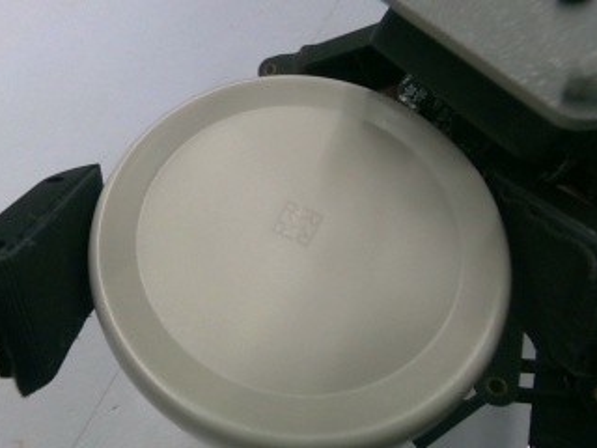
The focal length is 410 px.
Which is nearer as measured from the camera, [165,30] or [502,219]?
[502,219]

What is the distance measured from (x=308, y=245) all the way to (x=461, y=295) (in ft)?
0.10

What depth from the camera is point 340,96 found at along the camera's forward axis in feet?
0.32

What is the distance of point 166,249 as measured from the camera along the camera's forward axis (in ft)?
0.25

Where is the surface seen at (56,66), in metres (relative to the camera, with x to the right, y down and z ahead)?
(-0.192, -0.126, 0.303)

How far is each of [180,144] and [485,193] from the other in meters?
0.07

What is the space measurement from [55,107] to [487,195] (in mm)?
304

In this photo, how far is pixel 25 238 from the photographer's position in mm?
64

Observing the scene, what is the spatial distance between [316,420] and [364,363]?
1.3 centimetres

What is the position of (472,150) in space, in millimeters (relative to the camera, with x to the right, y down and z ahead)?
(40, -17, 97)

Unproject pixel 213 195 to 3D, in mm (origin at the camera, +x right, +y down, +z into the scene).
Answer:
(-18, -6, 83)

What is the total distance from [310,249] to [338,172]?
0.02 m

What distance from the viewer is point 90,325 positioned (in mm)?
209

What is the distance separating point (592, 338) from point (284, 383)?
0.05m

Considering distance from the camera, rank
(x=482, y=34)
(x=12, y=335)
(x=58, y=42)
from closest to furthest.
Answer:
(x=12, y=335) → (x=482, y=34) → (x=58, y=42)

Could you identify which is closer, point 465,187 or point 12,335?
point 12,335

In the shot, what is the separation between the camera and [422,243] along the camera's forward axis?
3.26 inches

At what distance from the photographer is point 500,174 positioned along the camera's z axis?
0.09m

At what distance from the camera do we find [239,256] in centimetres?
7.8

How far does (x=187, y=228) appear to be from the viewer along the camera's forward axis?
0.08 m

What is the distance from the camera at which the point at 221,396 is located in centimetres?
6.4

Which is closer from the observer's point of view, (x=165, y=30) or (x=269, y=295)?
(x=269, y=295)

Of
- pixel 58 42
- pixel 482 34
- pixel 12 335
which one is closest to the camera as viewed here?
pixel 12 335
